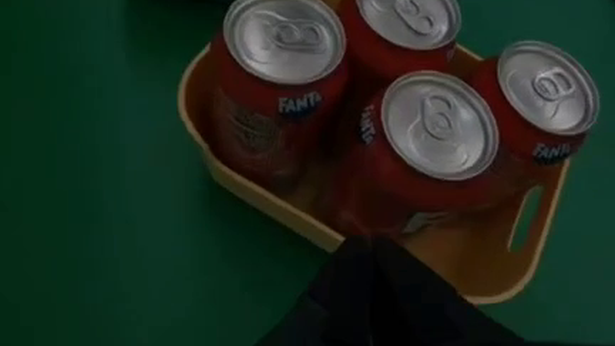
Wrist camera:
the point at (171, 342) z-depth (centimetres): 25.5
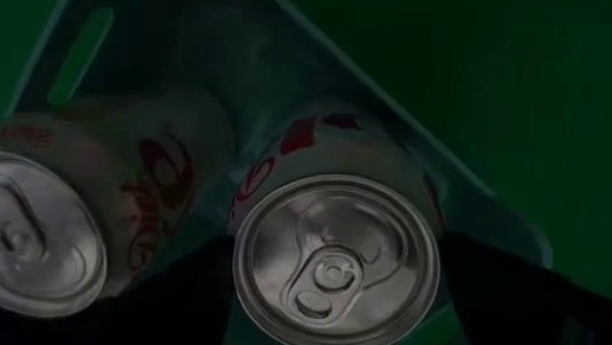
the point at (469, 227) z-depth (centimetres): 22.4
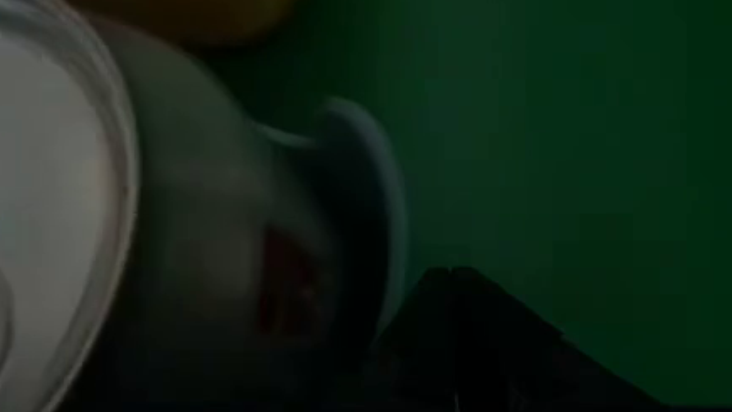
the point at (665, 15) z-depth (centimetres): 17.6
